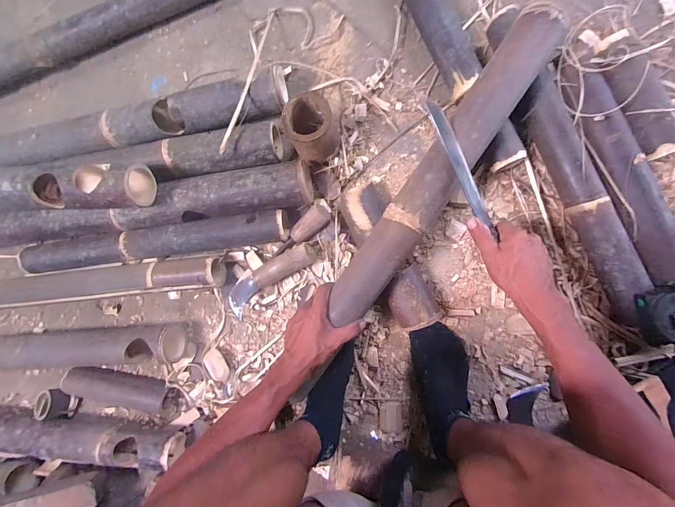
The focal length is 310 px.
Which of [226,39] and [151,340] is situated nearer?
[151,340]

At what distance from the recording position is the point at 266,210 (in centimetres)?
58.9

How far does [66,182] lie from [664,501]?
77.3 centimetres

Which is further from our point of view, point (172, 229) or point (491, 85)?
point (172, 229)

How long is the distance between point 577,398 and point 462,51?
554 millimetres

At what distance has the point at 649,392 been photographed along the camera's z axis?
474 millimetres

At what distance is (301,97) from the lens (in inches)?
20.95

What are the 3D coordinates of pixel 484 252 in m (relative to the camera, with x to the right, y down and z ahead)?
(0.206, -0.002, 0.435)

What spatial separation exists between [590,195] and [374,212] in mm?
351

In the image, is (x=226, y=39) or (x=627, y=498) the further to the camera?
(x=226, y=39)

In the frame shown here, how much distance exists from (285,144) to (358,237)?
25.3 centimetres

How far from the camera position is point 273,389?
0.433 meters

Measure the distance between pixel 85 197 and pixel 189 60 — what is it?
378 mm

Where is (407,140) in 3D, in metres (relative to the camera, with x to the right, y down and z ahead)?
(0.138, -0.223, 0.611)

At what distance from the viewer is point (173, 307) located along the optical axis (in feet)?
2.206

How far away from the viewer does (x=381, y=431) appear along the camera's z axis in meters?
0.594

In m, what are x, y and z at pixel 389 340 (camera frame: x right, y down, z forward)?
(0.103, 0.172, 0.608)

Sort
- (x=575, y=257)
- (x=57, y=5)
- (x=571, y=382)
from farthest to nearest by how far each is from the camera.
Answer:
(x=57, y=5) → (x=575, y=257) → (x=571, y=382)

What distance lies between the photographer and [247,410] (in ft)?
1.380

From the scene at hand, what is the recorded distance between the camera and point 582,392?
342mm

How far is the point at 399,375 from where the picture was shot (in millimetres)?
598

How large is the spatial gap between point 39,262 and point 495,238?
84.9 centimetres

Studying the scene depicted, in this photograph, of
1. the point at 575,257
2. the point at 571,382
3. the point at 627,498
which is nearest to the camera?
the point at 627,498
